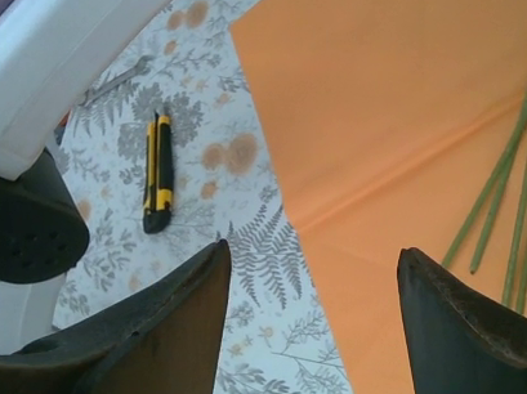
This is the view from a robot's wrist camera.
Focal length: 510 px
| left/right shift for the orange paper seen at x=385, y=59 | 6 centimeters right |
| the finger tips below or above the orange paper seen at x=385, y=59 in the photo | below |
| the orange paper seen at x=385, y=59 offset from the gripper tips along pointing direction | 31 centimeters |
